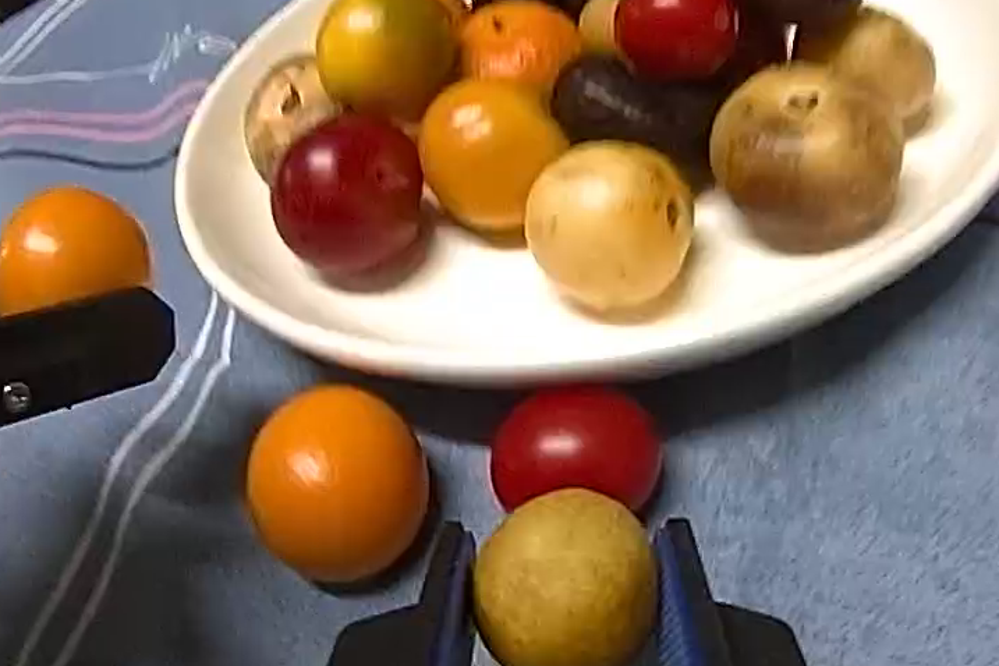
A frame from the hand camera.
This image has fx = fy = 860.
[request] If you covered the half of the photo that doesn't show the small orange fruit @ <337, 468>, which half would stay visible, left or right?
[reply] left
[request] Assuming they are the same real size, which would fill less of this camera's frame, the small orange fruit @ <337, 468> or the yellow-green fruit @ <569, 576>?
[reply] the small orange fruit
[request] To grab the yellow-green fruit @ <569, 576> from the side while staying clear of the small orange fruit @ <337, 468>, approach from its left or right side, camera's view?
[reply] right
